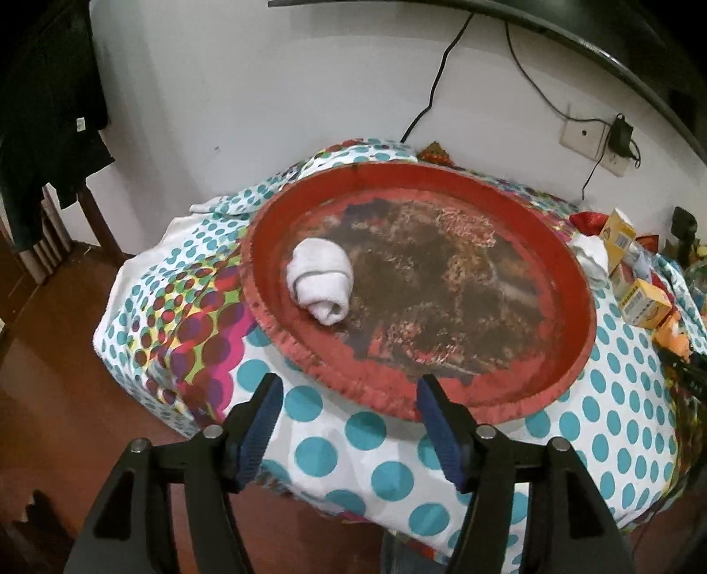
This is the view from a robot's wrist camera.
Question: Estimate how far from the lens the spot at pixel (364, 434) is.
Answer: The spot at pixel (364, 434) sits about 147 millimeters away.

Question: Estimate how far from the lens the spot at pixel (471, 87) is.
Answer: The spot at pixel (471, 87) sits about 311 millimeters away.

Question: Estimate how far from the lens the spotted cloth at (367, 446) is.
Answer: The spotted cloth at (367, 446) sits about 142 millimeters away.

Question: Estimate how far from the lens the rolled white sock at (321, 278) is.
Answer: The rolled white sock at (321, 278) sits about 185 millimeters away.

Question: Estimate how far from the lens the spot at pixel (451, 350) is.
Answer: The spot at pixel (451, 350) sits about 185 millimeters away.

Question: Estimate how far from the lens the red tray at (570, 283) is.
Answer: The red tray at (570, 283) sits about 204 millimeters away.

